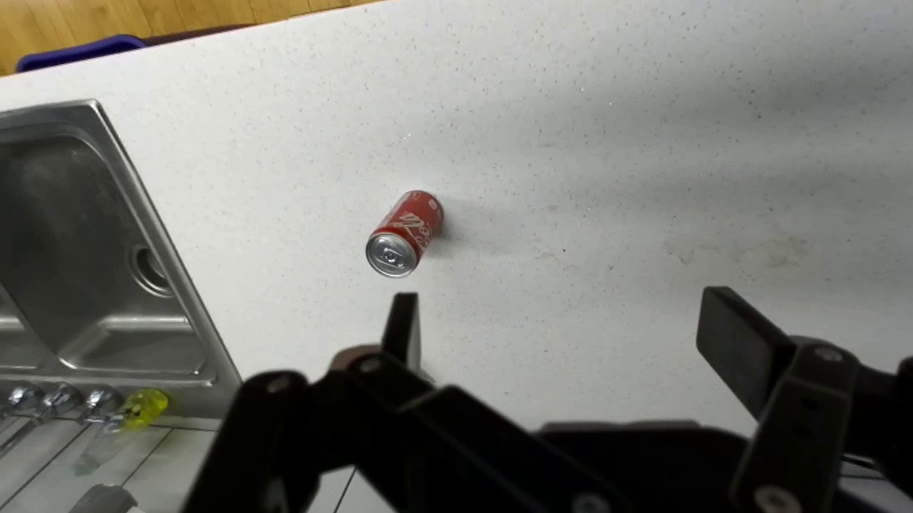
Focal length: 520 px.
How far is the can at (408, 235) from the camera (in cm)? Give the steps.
True size ≈ 5.3 cm
Edge pixels: (383, 219), (427, 247)
Apparent size = √((427 − 383)² + (247 − 219)²) = 52 px
Depth = focal length × true size / apparent size = 520 × 5.3 / 52 = 53.0 cm
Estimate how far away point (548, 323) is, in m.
0.65
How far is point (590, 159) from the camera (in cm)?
53.3
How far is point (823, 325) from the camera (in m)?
0.56
